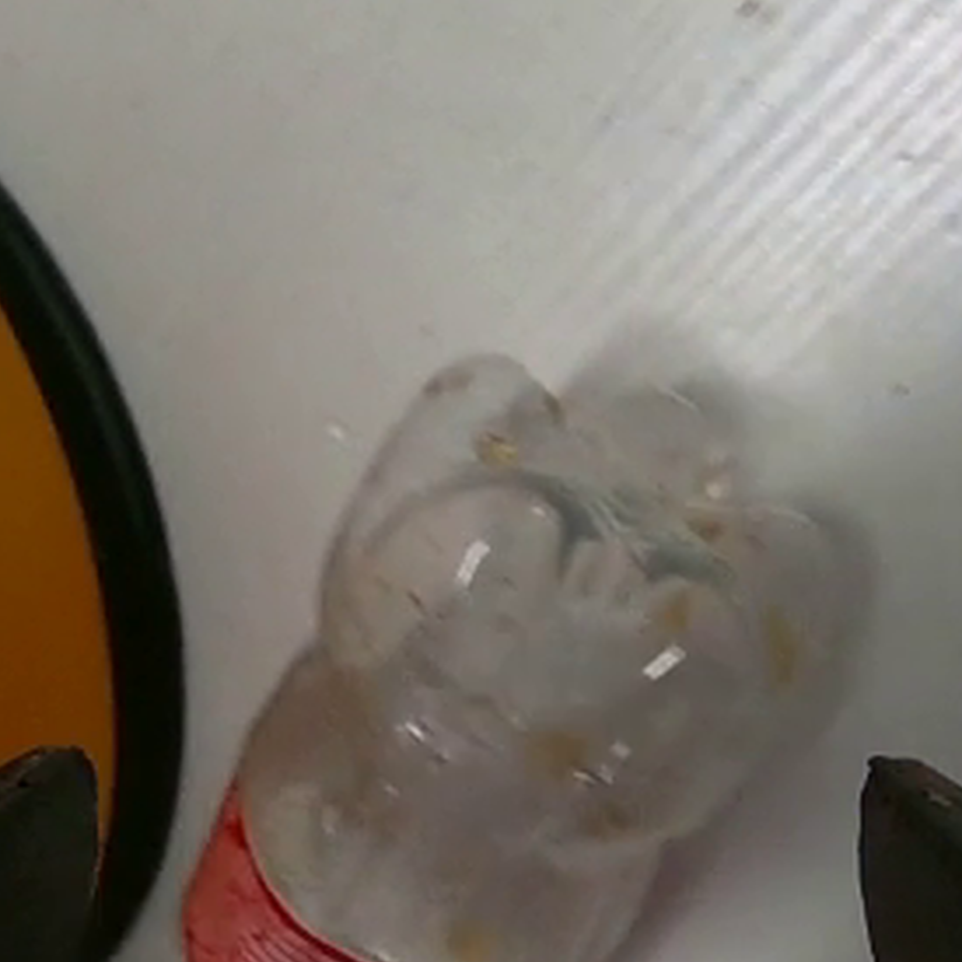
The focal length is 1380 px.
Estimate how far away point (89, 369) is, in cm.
23.6
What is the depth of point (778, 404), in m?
0.19
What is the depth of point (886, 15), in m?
0.17
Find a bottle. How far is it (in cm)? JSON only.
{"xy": [571, 634], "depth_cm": 15.7}
